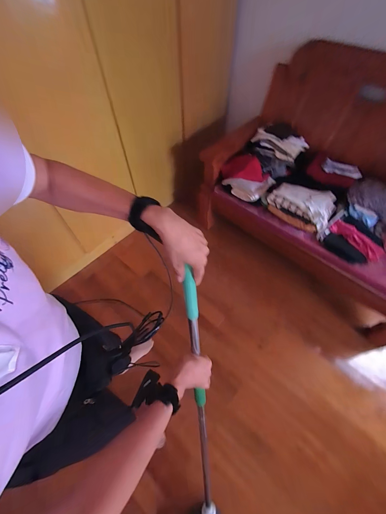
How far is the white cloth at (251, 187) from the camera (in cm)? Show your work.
Endpoints: (222, 184), (274, 181)
Physical size ≈ 31.5 cm
Size in the image = sqrt((274 - 222)^2 + (184 - 181)^2) = 52 px
Focal length ≈ 230 px
Distance from the camera = focal length * physical size / size in the image = 230 * 31.5 / 52 = 139.3 cm
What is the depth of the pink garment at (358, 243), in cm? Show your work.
Endpoints: (334, 222), (380, 258)
Physical size ≈ 31.0 cm
Size in the image = sqrt((380 - 334)^2 + (258 - 222)^2) = 58 px
Distance from the camera = focal length * physical size / size in the image = 230 * 31.0 / 58 = 122.9 cm
